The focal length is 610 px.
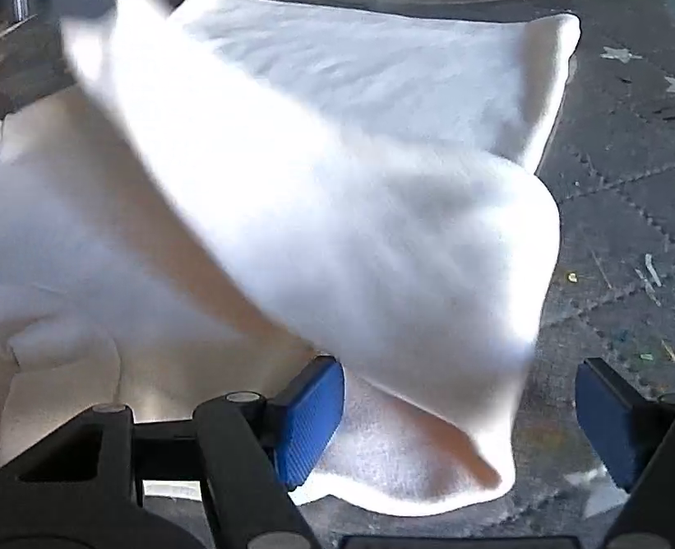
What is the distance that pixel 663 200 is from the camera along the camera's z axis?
0.223 meters

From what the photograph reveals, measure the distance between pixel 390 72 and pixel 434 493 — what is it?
0.777ft

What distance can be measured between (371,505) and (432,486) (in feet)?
0.053

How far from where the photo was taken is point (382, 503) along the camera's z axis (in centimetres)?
14.6

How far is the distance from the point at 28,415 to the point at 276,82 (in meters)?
0.223

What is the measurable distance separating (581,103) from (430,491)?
22.5cm

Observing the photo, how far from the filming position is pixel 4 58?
17.39 inches

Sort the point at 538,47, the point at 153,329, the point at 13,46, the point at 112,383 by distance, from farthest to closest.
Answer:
the point at 13,46 > the point at 538,47 > the point at 153,329 > the point at 112,383

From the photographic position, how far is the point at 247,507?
0.067m

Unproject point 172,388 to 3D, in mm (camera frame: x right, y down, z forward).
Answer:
(-50, 34, 177)

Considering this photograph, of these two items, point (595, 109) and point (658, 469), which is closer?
point (658, 469)

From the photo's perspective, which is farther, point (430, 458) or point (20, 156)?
point (20, 156)

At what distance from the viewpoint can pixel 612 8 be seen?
1.266 feet

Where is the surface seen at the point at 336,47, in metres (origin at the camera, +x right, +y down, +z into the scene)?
(-0.004, -0.134, 0.348)

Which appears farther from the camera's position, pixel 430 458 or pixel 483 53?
pixel 483 53

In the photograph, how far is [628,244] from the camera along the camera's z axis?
0.208 meters

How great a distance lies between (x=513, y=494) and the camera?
0.483 ft

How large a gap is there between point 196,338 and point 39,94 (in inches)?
10.91

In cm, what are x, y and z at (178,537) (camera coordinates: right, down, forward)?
(-1.8, 2.9, 6.1)

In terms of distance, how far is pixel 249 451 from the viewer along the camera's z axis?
8.0 centimetres

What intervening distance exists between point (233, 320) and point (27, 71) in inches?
13.65

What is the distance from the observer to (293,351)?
16.7cm

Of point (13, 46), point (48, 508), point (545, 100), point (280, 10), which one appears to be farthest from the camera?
point (13, 46)
